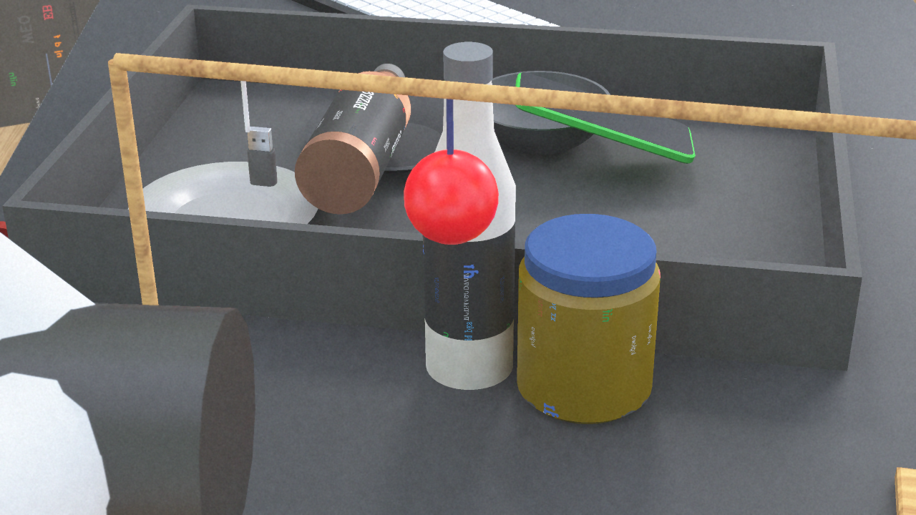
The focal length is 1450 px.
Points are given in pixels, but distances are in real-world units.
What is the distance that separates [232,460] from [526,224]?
2.315ft

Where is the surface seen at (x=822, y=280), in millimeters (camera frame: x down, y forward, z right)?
(15, 954, 240)

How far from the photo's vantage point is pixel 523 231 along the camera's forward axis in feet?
3.762

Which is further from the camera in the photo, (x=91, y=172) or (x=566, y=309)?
(x=91, y=172)

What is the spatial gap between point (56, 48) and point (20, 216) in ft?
8.299

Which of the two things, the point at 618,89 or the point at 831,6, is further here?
the point at 831,6

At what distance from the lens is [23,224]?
1.045 meters

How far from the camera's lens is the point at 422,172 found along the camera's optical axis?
0.744 m

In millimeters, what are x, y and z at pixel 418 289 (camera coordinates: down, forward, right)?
(22, 1014, -27)

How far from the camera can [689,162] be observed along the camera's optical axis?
1182 millimetres

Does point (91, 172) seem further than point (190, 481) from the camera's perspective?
Yes

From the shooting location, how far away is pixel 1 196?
1.210 m

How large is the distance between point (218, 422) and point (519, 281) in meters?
0.489

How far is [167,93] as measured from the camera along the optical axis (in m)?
1.317

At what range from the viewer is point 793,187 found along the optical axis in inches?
47.50

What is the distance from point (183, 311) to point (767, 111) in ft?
1.143

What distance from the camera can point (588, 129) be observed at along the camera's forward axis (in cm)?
117.3
